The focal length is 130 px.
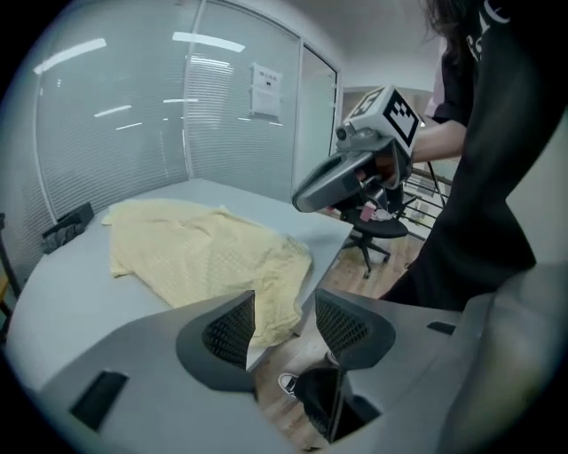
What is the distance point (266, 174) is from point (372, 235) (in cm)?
109.0

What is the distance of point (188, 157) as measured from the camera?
2.423ft

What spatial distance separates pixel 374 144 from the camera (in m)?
0.120

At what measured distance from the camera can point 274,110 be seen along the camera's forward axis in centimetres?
101.2

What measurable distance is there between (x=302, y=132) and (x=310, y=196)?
5.429ft

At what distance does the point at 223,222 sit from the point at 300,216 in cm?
19.5

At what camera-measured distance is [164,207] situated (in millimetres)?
320

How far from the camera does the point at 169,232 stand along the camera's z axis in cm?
22.8

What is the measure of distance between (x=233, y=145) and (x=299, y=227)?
3.294 ft

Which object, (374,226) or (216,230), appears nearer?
(216,230)

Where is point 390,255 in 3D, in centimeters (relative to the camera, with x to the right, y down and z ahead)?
(120.5, 32.7, 128.0)

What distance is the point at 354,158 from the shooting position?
13.2 centimetres

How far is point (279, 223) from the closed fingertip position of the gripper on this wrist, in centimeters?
21.9

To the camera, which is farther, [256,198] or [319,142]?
[319,142]

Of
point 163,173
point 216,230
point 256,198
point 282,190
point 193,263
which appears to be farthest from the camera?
point 282,190

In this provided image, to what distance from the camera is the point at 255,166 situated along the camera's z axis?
3.787 feet

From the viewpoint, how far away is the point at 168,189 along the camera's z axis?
590mm

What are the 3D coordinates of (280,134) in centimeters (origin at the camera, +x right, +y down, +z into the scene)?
(-4.0, -92.9, 118.2)

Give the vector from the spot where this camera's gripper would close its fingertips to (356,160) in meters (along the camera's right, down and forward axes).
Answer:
(0.069, -0.126, 0.017)

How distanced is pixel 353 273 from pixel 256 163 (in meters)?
1.329

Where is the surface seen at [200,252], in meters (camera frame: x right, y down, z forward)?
(-0.140, 0.041, 0.198)

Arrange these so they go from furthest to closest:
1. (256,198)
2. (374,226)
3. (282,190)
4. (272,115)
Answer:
(282,190) > (272,115) > (374,226) > (256,198)

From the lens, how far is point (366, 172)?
0.132 m

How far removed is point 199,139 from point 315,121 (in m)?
1.436

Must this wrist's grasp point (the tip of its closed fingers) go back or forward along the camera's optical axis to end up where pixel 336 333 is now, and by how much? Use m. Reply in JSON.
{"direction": "back", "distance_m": 0.043}

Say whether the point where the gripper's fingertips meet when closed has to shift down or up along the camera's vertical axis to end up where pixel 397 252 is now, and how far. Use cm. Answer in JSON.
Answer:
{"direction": "down", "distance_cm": 24.9}

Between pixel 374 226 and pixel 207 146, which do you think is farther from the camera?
pixel 374 226
